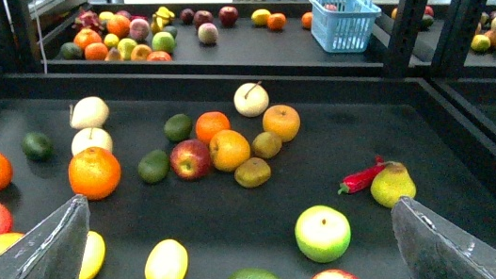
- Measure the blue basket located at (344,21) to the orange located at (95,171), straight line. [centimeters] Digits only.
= 104.2
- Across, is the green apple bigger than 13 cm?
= no
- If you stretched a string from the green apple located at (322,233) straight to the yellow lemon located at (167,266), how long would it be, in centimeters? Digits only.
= 23.4
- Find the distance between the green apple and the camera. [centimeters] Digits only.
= 56.0
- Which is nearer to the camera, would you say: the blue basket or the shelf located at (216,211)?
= shelf
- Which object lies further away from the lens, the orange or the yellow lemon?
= orange
